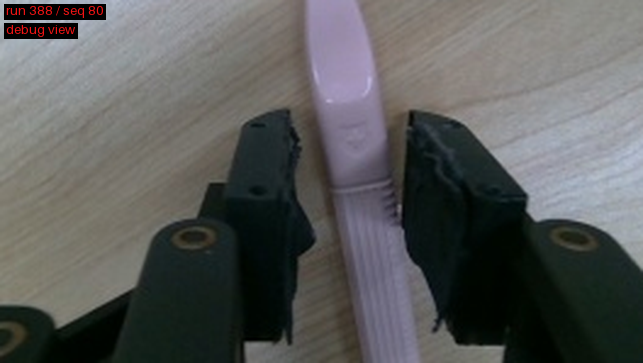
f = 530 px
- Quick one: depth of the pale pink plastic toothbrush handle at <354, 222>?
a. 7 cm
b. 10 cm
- b
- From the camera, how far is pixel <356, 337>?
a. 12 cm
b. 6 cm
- a
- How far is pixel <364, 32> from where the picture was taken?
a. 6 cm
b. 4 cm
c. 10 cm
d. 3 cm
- c
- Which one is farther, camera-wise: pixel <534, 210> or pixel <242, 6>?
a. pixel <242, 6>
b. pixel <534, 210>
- b
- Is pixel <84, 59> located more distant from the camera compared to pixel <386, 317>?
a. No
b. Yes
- a
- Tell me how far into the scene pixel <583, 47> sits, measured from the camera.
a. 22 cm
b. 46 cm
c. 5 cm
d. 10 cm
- d
